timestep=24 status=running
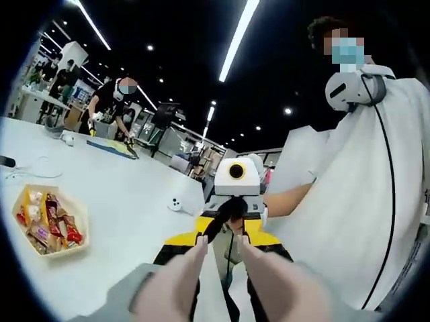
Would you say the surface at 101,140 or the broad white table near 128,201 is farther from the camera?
surface at 101,140
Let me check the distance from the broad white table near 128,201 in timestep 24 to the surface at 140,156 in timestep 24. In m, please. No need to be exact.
1.1
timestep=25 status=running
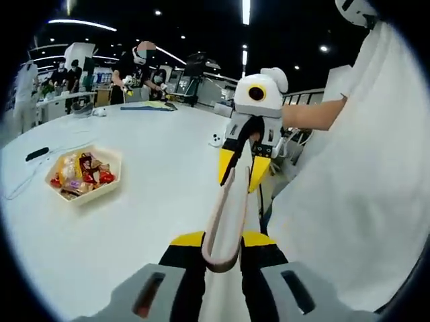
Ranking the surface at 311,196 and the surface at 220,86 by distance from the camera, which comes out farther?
surface at 220,86
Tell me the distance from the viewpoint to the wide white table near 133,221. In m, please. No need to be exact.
0.2
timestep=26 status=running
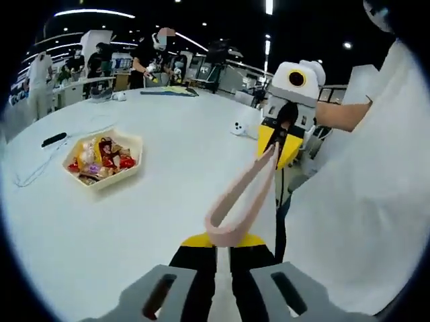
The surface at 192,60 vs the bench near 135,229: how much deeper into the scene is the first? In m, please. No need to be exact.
4.7
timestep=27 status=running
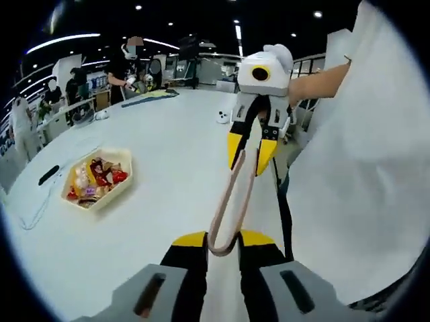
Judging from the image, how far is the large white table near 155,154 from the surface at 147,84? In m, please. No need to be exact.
1.5
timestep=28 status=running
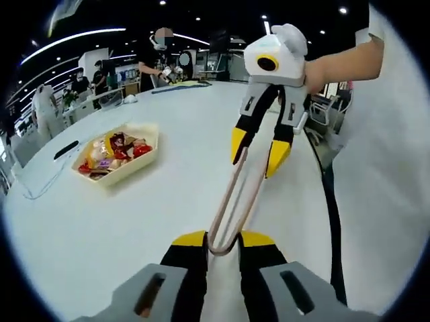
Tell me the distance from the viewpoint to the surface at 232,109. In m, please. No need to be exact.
0.5
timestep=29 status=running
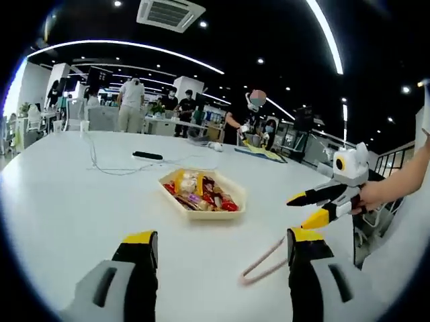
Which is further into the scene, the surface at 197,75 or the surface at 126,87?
surface at 197,75
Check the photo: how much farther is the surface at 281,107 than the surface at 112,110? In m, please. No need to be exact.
3.8
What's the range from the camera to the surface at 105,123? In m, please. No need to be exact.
1.2
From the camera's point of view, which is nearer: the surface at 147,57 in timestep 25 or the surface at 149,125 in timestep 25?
surface at 149,125 in timestep 25
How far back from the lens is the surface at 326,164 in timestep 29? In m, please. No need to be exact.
4.3
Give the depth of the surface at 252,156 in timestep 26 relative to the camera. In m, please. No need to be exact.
0.5
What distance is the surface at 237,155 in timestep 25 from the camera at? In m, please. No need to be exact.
0.2
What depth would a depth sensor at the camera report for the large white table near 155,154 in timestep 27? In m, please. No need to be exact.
0.4
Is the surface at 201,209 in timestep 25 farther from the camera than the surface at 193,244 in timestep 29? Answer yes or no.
Yes
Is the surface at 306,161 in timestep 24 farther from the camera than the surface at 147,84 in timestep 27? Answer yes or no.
Yes
